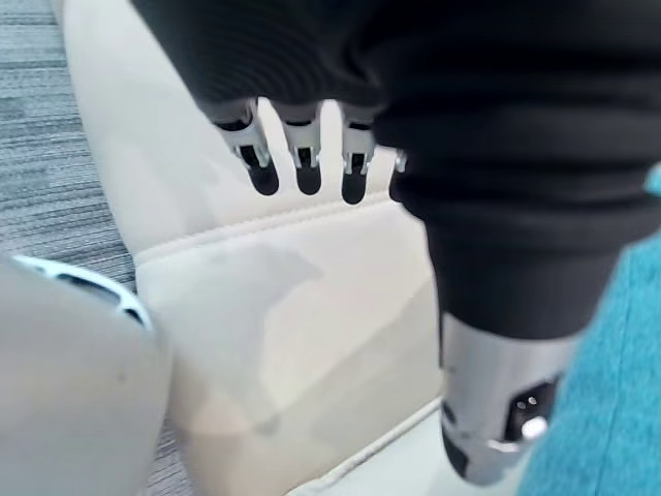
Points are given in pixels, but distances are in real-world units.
how far is it the spot at (x=62, y=359) to the spot at (x=513, y=106)
Roughly is fine. Say it as you would aloud. -> one hundred eighty-seven millimetres
The spot at (x=491, y=243) is how far from the camera? Roughly is fine. Say it as you would aloud. -> fifty millimetres
Say which is more distant from the camera: the spot at (x=62, y=359) or the spot at (x=374, y=329). -> the spot at (x=374, y=329)
Distance of the spot at (x=513, y=106) from the lens? Roughly is fine. Say it as you would aloud. -> thirty-nine millimetres
Estimate the camera's range to the spot at (x=385, y=100). Roughly is fine. Say it as you would aloud. -> fifty-eight millimetres
how far away is the spot at (x=315, y=52) from the camera in this shot
Roughly is fine. Say it as you would aloud. -> sixty-one millimetres
How far into the scene is the spot at (x=305, y=96), counting from the camera? Roughly is fine. Say it as you would aloud. -> seventy-eight millimetres
